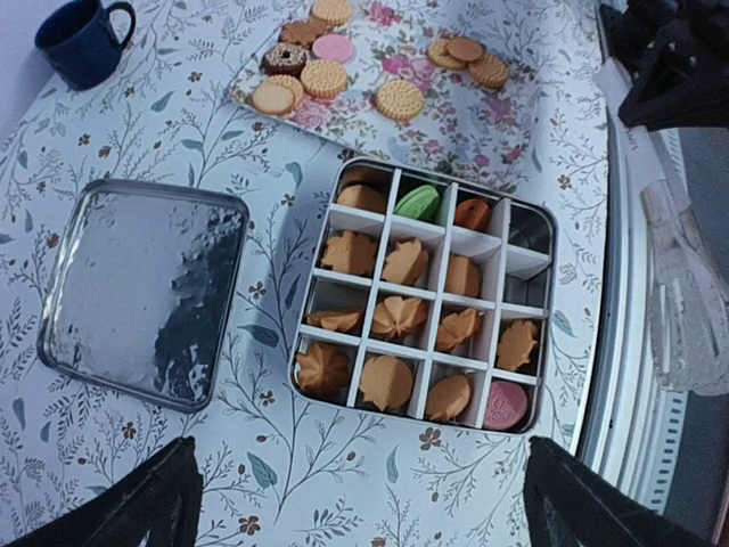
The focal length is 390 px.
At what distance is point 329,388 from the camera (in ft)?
0.918

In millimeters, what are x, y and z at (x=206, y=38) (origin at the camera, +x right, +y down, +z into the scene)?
(-184, -274, 382)

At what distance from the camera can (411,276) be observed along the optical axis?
0.302m

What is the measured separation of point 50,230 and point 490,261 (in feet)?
1.374

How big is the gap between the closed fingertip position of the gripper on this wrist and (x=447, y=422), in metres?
0.183

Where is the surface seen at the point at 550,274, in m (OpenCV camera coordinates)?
(0.150, 0.005, 0.283)

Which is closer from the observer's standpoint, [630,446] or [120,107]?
[630,446]

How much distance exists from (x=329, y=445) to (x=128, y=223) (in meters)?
0.261

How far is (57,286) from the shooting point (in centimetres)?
28.9

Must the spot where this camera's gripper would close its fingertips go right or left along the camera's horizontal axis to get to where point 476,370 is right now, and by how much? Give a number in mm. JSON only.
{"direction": "right", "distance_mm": 82}

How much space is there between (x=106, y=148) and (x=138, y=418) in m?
0.271

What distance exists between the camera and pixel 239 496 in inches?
10.33

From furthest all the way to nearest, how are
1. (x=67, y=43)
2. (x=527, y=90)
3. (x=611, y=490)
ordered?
(x=527, y=90), (x=67, y=43), (x=611, y=490)

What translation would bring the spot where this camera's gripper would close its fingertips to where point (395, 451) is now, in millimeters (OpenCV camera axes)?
(27, 93, 189)

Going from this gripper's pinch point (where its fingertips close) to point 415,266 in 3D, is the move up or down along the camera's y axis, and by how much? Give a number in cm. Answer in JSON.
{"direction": "up", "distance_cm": 5.3}

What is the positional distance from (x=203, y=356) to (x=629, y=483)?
41.9 cm

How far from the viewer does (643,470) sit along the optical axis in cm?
28.5

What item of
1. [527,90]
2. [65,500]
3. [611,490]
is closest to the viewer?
[611,490]

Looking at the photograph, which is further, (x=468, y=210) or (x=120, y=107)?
(x=120, y=107)

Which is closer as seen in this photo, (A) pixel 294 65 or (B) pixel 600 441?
(B) pixel 600 441

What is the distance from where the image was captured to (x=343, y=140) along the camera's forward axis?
1.147 ft

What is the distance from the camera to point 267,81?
13.74 inches

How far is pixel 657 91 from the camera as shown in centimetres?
18.2

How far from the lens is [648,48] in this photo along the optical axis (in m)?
0.419

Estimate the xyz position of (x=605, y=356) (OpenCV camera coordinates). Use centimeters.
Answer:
(23.9, 8.6, 32.2)

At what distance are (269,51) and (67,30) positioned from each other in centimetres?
26.4

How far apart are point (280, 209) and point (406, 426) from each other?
210 millimetres
